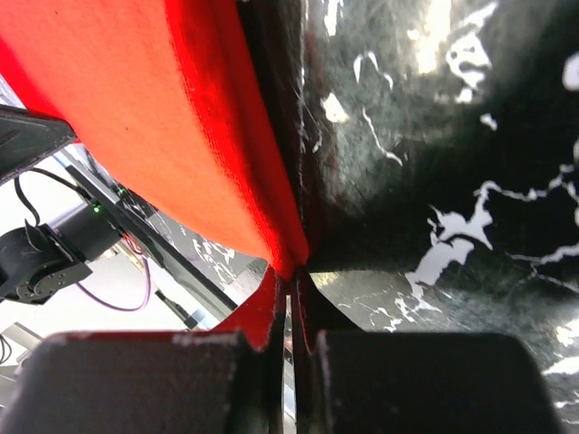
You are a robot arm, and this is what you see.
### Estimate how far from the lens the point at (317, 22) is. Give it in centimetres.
Its depth is about 6.5 centimetres.

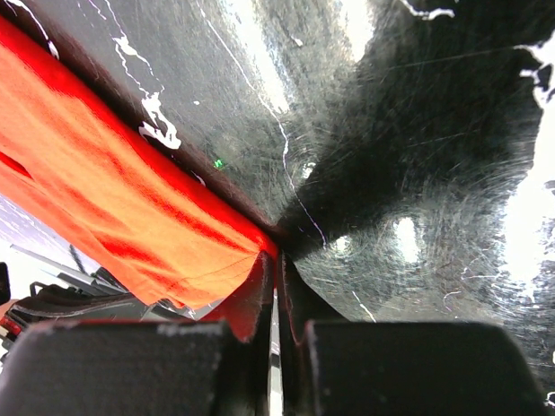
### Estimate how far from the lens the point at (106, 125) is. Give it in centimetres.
Its depth is about 12.3 centimetres.

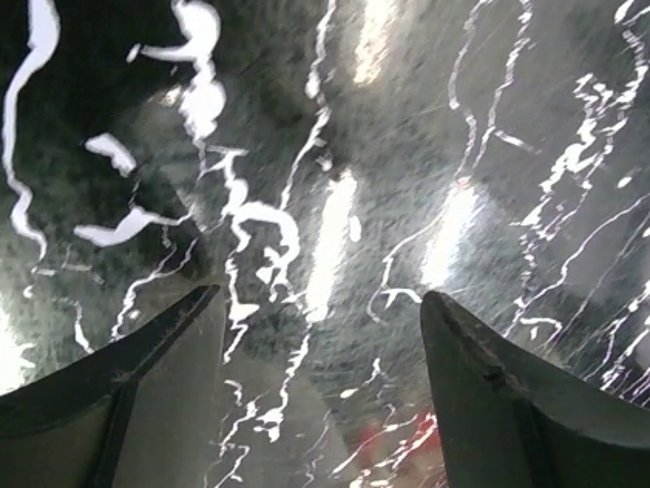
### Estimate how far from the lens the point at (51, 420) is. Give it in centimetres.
Its depth is about 6.4 centimetres.

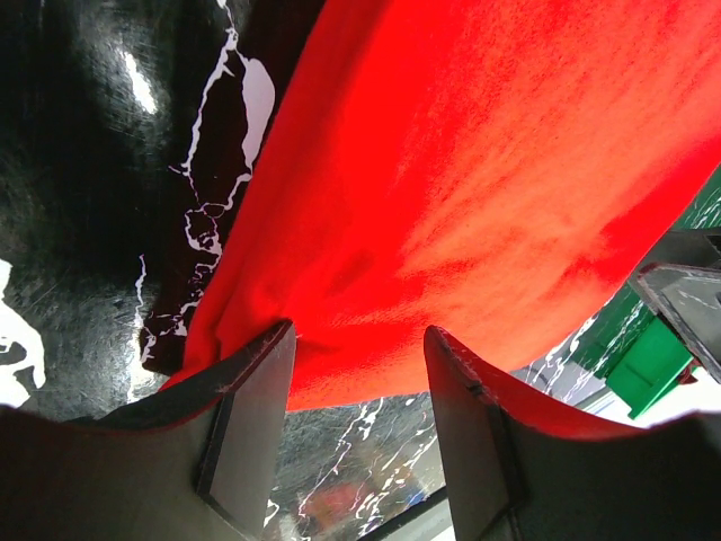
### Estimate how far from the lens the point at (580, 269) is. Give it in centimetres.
Its depth is about 24.5 centimetres.

